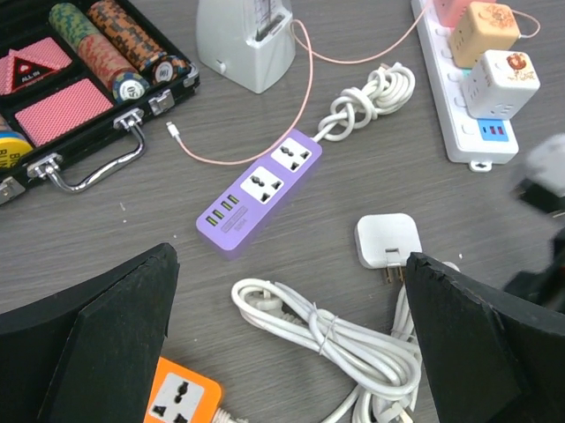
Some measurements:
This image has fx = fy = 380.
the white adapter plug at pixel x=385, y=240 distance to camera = 39.4 cm
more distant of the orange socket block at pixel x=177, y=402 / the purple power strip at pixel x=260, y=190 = the purple power strip
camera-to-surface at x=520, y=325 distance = 7.2 cm
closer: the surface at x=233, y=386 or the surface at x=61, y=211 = the surface at x=233, y=386
